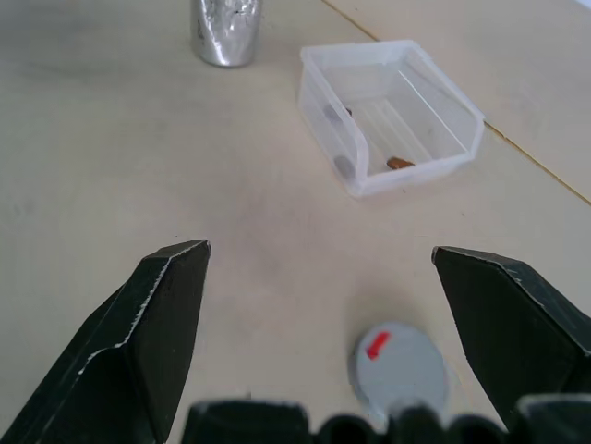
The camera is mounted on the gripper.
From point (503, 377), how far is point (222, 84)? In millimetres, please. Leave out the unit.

279

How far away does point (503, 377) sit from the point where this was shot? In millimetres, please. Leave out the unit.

74

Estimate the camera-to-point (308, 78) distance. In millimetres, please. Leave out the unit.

261

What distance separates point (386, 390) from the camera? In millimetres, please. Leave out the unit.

184

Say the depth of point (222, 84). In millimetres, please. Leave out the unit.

294

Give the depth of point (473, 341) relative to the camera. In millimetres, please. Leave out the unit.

84

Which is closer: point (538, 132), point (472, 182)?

point (472, 182)

